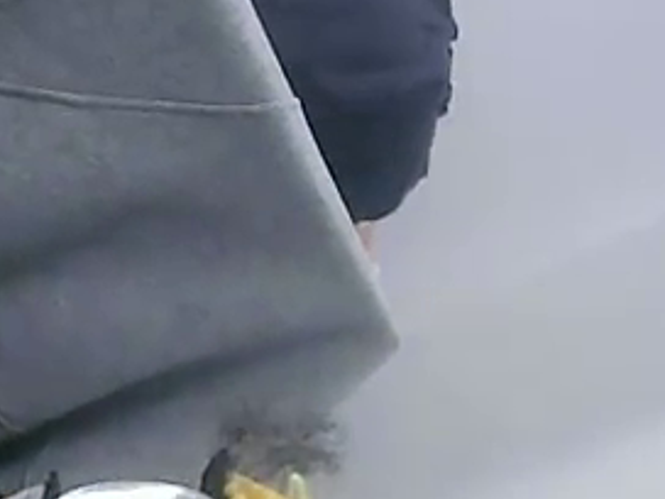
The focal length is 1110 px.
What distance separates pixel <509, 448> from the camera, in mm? 1063 millimeters
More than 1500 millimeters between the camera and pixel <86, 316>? nope
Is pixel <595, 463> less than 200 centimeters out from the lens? yep
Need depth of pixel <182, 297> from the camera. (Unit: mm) 701 millimeters
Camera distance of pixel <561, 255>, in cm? 116.4 centimeters
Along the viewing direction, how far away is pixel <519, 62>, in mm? 1201 millimeters
